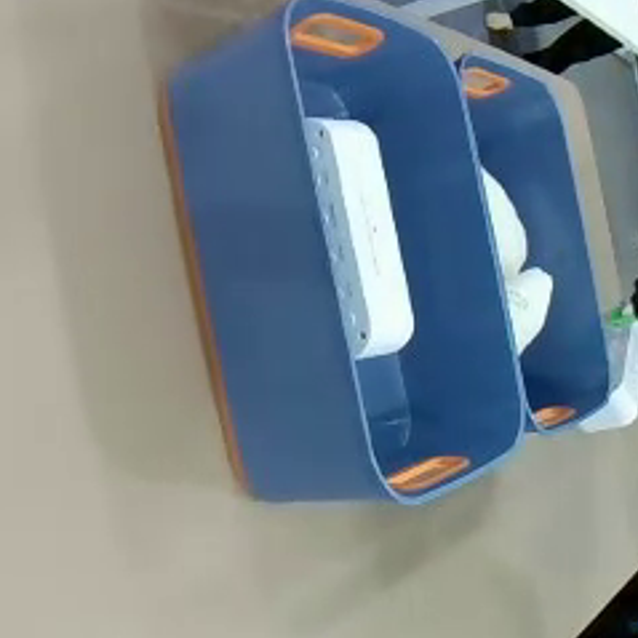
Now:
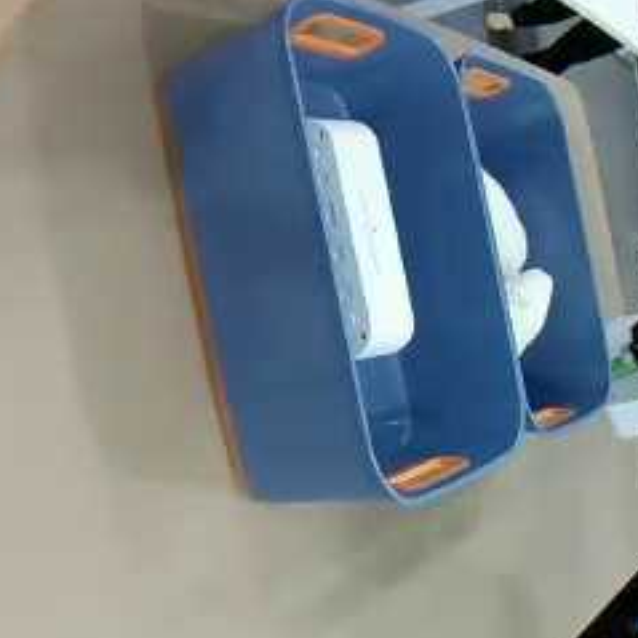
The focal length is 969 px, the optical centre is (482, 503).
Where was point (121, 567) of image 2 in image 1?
[121, 567]
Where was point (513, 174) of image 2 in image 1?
[513, 174]
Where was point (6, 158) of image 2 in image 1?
[5, 158]
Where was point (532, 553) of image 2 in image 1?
[532, 553]
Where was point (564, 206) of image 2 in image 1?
[564, 206]
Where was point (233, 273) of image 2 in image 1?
[233, 273]
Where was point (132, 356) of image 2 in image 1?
[131, 356]
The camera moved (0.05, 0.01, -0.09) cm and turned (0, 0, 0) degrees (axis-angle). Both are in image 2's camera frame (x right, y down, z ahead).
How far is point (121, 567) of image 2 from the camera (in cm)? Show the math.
Same point in image 1: (121, 567)
Lens distortion: too large to triangulate
Estimated depth ≈ 44.1 cm
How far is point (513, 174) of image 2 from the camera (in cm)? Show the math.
Same point in image 1: (513, 174)
Lens distortion: too large to triangulate
Estimated depth ≈ 80.6 cm
